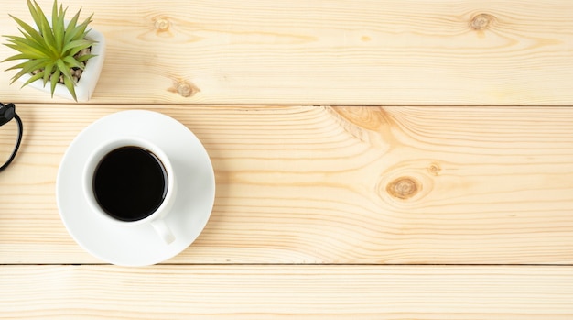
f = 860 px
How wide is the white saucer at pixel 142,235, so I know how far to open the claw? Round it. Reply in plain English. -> The white saucer at pixel 142,235: about 14 cm.
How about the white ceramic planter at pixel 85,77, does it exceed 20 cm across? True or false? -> false
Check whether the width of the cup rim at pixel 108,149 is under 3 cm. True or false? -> false
